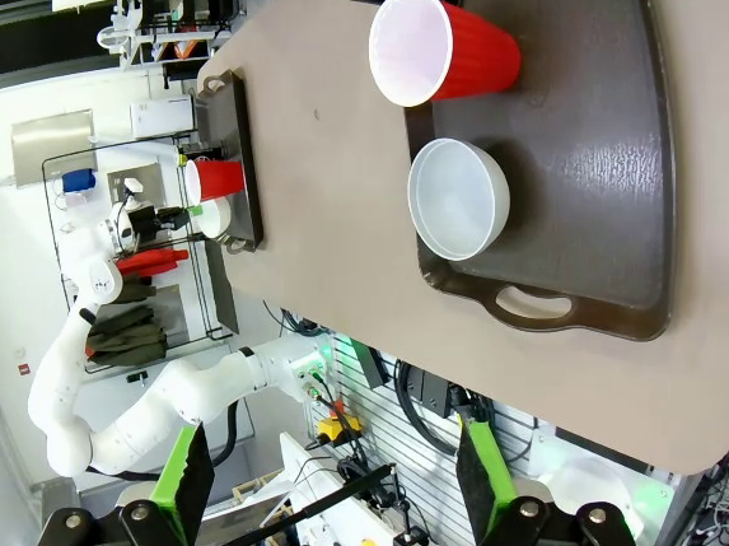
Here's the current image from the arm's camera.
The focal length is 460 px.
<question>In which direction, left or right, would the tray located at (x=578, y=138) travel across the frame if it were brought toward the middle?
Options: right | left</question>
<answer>left</answer>
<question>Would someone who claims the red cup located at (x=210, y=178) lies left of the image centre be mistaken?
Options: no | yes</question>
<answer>no</answer>
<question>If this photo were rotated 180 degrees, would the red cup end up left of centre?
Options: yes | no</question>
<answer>no</answer>
